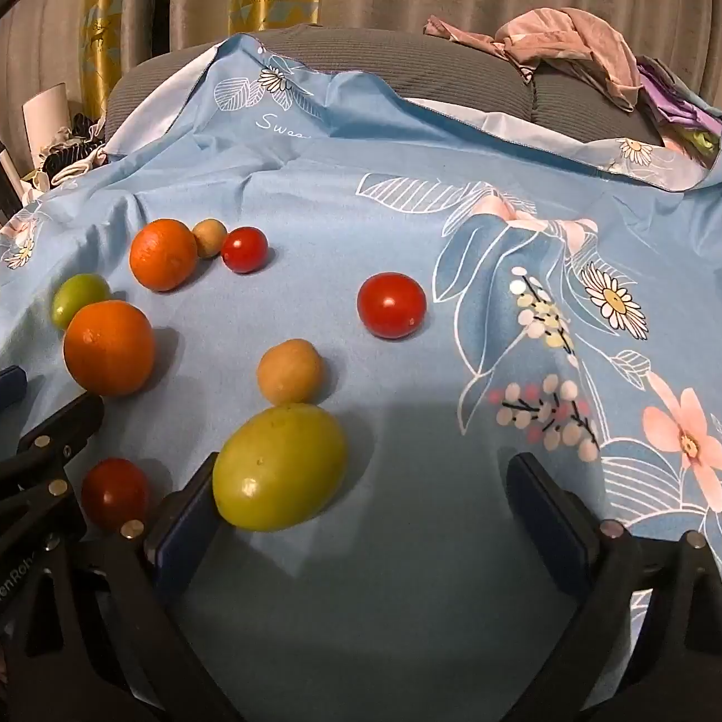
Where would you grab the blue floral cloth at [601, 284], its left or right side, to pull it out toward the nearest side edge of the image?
right
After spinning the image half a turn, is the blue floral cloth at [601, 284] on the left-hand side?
yes
